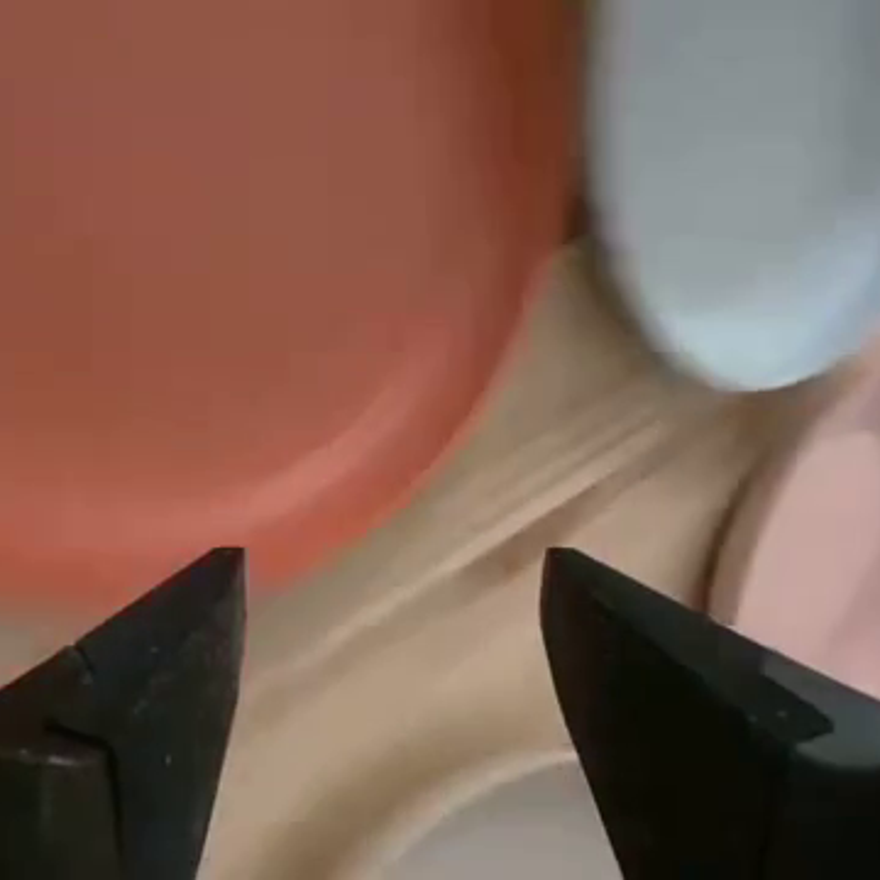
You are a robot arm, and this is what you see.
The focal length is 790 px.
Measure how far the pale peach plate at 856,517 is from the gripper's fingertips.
0.396 meters
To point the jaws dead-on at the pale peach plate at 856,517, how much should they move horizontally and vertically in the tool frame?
right 0.260 meters, down 0.118 meters
